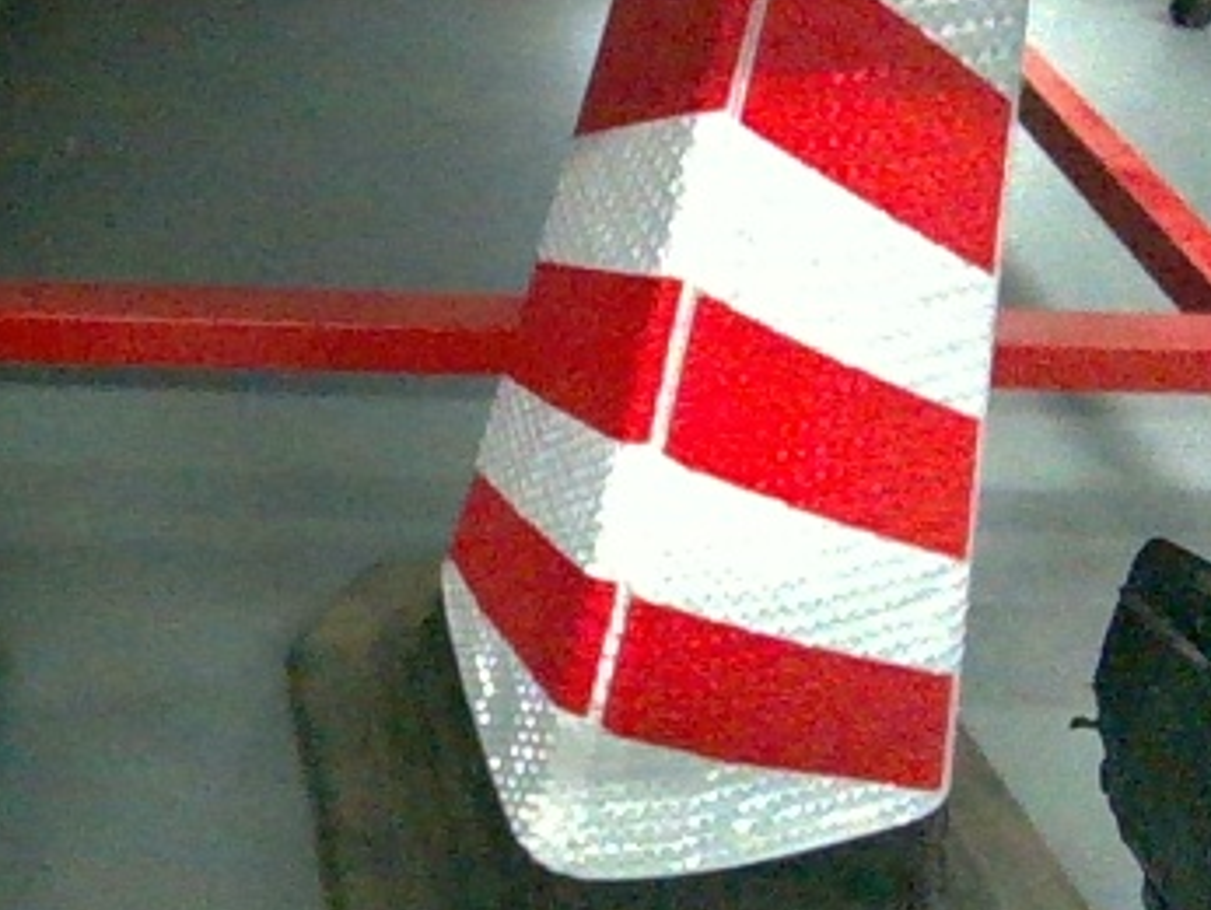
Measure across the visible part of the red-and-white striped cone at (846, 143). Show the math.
Actual size ≈ 15.6 cm
Endpoints: (582, 117), (1004, 160)
Size in pixels = √((1004 - 582)² + (160 - 117)²) = 424 px
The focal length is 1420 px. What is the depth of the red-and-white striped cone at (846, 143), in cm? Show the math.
Depth = focal length · actual size / size in pixels = 1420 · 15.6 / 424 = 52.2 cm
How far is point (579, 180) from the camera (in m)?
0.58
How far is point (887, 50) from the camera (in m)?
0.47
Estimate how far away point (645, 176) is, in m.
0.52
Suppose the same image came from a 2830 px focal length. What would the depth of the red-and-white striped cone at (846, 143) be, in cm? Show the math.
Depth = focal length · actual size / size in pixels = 2830 · 15.6 / 424 = 104.1 cm
